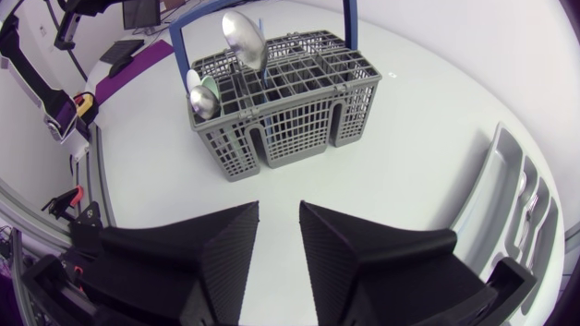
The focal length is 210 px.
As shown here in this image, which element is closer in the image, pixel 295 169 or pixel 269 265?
pixel 269 265

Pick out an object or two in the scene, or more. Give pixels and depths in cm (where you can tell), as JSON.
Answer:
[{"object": "organizer", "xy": [513, 194]}, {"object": "spoon", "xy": [244, 37], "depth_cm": 14.1}, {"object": "basket", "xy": [281, 112], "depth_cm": 20.8}]

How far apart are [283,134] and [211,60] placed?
15.1 centimetres

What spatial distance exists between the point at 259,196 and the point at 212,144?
0.10 meters

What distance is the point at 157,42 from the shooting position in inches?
25.44

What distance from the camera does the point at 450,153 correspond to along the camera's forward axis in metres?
0.29

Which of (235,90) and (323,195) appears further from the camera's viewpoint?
(323,195)

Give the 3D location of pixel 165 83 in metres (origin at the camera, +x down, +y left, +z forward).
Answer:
(-0.203, 0.322, 0.448)

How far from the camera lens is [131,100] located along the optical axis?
0.43m

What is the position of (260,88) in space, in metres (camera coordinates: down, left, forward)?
(-0.079, 0.031, 0.212)

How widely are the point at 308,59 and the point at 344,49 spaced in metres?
0.06

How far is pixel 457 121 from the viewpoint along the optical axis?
0.33m

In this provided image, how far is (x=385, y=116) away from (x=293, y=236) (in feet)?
0.83

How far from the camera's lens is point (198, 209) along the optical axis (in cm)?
26.8

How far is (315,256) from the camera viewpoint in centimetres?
8.1

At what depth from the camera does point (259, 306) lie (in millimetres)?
200

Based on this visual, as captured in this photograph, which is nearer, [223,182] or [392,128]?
[223,182]

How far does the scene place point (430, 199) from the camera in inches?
9.90
